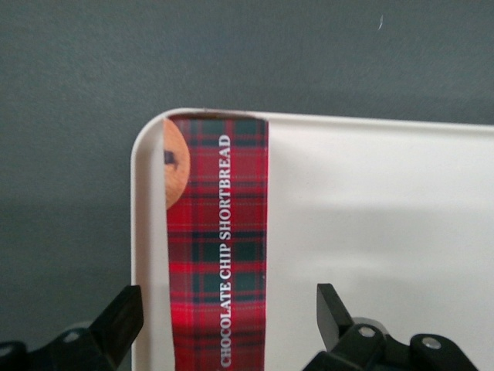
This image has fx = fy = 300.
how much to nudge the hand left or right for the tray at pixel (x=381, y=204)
102 mm right to line up with the tray at pixel (x=381, y=204).
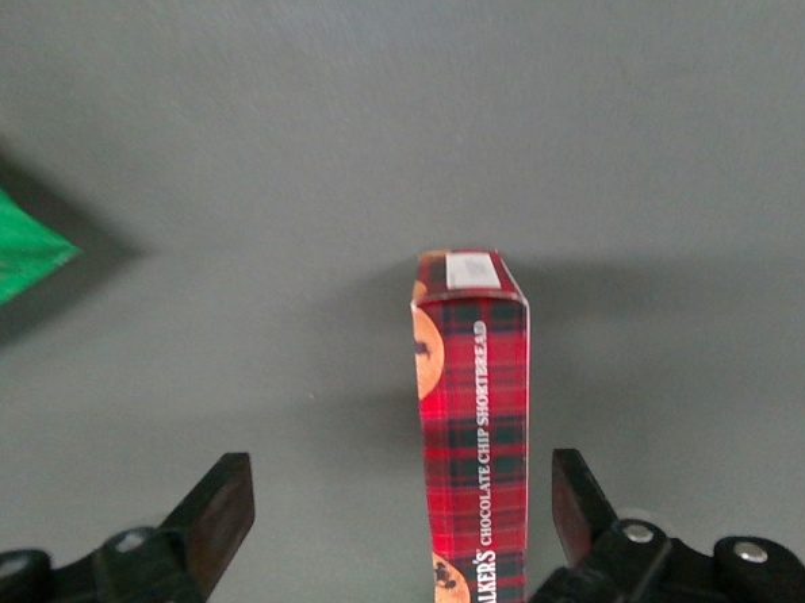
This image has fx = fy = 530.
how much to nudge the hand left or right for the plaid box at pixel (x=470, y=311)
23 mm right to line up with the plaid box at pixel (x=470, y=311).
